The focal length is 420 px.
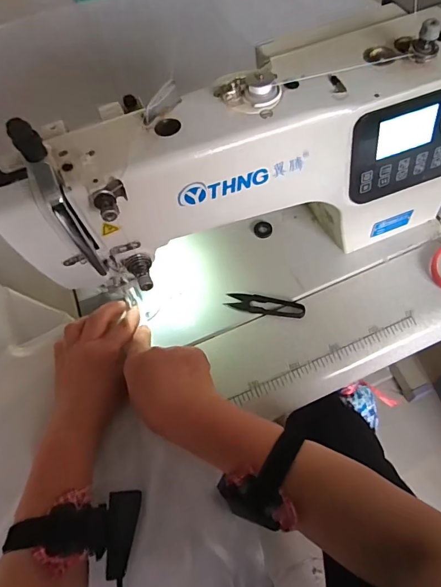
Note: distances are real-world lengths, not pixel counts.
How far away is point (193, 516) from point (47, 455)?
0.153 metres

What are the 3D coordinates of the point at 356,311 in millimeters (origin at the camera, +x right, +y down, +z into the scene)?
(165, 22, 490)

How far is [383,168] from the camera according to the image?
400mm

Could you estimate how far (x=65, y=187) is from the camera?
0.334 meters

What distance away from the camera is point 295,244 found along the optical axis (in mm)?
554

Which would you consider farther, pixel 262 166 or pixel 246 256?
pixel 246 256

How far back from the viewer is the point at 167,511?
1.409 feet

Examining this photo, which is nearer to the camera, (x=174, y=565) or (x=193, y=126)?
(x=193, y=126)

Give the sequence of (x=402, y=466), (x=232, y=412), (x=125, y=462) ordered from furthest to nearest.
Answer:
(x=402, y=466), (x=125, y=462), (x=232, y=412)

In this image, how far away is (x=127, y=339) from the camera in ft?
1.593

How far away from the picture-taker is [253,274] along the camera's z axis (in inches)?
21.16

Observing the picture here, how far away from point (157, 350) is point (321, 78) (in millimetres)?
301

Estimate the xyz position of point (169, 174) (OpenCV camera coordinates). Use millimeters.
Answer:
(-40, -97, 347)

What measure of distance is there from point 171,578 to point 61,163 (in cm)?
40.4

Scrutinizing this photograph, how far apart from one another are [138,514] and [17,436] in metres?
0.155

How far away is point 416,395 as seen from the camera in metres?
1.107

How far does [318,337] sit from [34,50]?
8.542ft

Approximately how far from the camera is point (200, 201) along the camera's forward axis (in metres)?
0.374

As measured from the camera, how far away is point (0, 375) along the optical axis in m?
0.488

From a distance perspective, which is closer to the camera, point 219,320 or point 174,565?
point 174,565

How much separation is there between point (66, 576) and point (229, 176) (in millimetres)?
351

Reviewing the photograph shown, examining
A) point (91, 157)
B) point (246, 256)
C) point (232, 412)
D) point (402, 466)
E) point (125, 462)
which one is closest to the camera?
point (91, 157)

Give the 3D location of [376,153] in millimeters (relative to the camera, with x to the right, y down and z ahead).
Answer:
(149, -134, 382)
